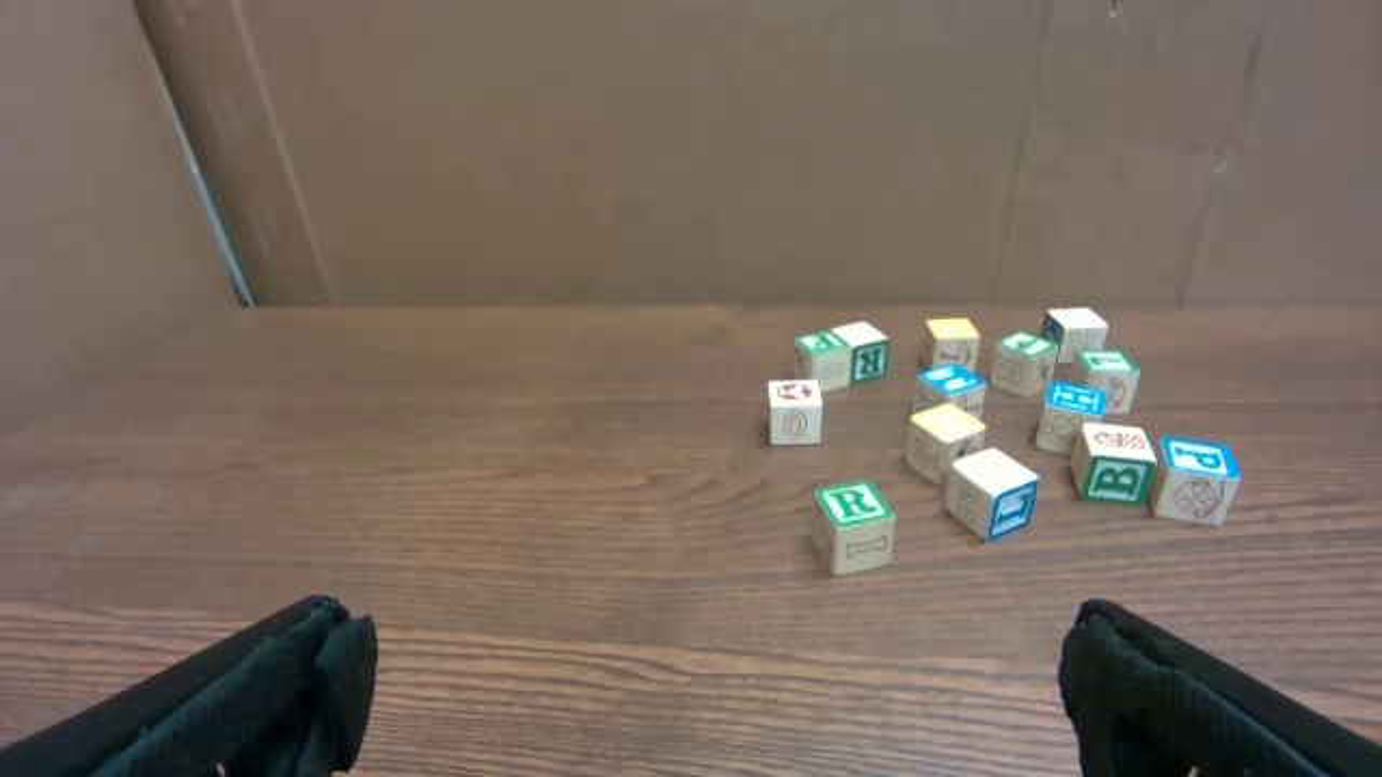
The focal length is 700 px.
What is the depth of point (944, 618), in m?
0.307
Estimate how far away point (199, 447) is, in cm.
46.7
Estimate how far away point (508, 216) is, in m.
0.629
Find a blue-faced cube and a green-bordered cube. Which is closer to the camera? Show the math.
Blue-faced cube: pixel (1076, 402), depth ≈ 39.5 cm
Green-bordered cube: pixel (856, 521), depth ≈ 32.0 cm
Compare the depths: 32.0 < 39.5
Closer: green-bordered cube
